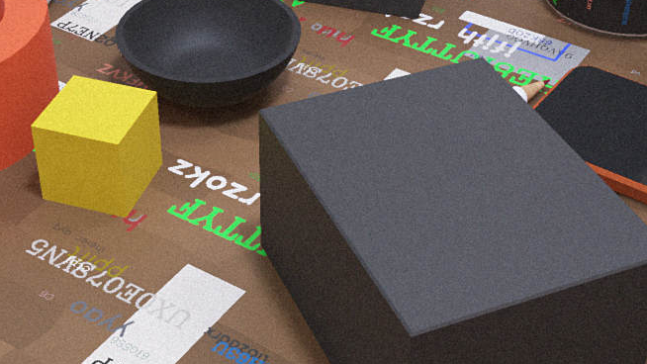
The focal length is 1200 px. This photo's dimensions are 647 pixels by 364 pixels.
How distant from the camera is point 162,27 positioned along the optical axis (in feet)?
1.77

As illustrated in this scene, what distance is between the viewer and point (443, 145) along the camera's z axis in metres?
0.40

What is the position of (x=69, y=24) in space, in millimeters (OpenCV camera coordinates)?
(-121, -75, 570)

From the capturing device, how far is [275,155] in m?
0.41

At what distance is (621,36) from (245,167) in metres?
0.20

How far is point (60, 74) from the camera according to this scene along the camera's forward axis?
537 millimetres

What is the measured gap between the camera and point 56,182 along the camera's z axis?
46.2 centimetres

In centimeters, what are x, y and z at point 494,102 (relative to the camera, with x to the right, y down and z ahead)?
(5.9, -2.7, 41.6)

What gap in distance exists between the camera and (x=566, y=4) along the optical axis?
57.0 centimetres

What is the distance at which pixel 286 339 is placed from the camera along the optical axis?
0.41 meters

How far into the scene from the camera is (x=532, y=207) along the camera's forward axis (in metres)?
0.37

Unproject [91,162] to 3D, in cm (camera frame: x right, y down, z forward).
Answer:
(-8.7, -0.7, 44.9)

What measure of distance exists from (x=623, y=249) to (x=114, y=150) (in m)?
0.19

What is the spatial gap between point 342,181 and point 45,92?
0.17 m

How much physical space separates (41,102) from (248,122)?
87 mm

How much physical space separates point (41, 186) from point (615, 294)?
0.23 m

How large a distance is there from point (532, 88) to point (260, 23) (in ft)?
0.41

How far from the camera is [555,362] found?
14.45 inches
